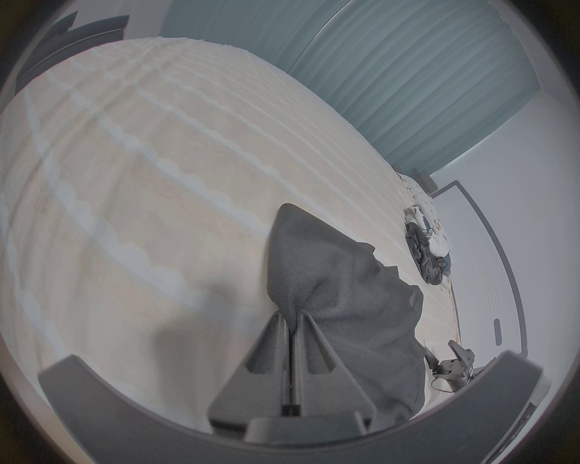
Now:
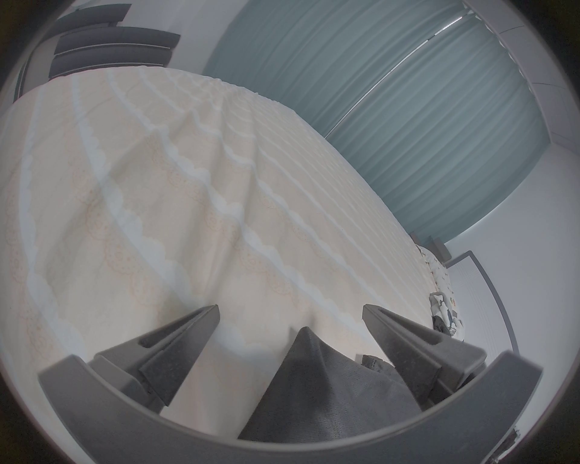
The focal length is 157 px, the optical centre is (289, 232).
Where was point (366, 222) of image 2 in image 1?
[299, 114]
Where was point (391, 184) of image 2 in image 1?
[364, 113]
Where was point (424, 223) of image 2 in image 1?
[406, 154]
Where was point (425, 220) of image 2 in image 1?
[407, 150]
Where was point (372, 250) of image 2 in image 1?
[294, 125]
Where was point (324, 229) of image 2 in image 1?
[217, 95]
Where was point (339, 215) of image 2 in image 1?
[251, 96]
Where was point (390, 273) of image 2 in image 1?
[322, 149]
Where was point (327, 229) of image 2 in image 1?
[222, 96]
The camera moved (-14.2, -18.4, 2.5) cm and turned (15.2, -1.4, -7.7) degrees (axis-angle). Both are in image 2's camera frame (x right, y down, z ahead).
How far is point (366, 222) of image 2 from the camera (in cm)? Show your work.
In image 1: (299, 114)
Lens distortion: too large to triangulate
Depth by eye ~ 41.7 cm
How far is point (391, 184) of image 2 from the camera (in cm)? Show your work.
In image 1: (364, 113)
Lens distortion: too large to triangulate
Depth by eye ~ 126.7 cm
